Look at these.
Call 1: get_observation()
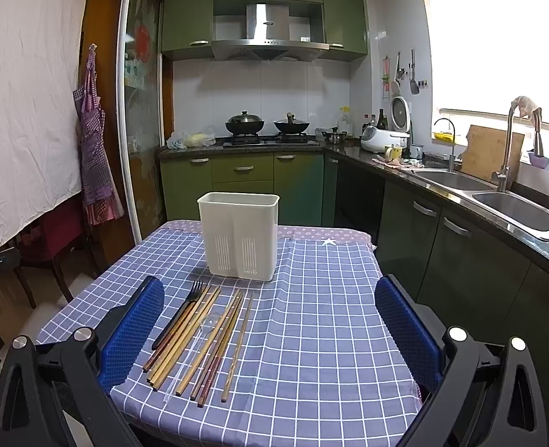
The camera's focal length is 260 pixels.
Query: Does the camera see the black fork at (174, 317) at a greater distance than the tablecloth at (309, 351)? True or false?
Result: true
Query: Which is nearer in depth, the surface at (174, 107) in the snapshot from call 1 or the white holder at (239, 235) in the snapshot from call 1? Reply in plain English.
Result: The white holder at (239, 235) in the snapshot from call 1.
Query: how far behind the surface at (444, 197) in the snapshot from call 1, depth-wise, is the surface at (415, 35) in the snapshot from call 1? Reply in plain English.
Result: 52.2 centimetres.
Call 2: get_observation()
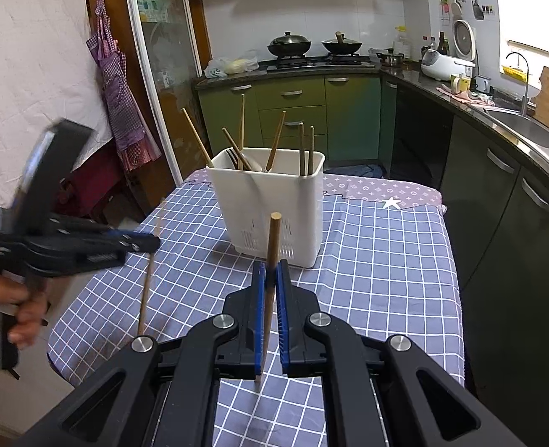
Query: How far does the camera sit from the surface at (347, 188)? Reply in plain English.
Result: Depth: 51.7 centimetres.
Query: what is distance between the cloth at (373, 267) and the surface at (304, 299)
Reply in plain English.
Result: I get 29.9 centimetres.
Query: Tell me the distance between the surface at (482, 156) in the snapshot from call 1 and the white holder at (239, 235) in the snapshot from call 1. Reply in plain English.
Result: Straight line: 128.5 centimetres.
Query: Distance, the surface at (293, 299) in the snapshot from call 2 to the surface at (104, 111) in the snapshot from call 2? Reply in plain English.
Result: Just about 147.8 centimetres.
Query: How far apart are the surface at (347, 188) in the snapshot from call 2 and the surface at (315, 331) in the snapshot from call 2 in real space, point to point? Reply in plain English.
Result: Approximately 47.3 centimetres.
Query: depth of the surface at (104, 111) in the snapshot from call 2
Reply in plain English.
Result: 107.4 centimetres.
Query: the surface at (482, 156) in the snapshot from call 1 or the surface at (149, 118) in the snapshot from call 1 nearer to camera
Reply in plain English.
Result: The surface at (482, 156) in the snapshot from call 1, by the look of it.
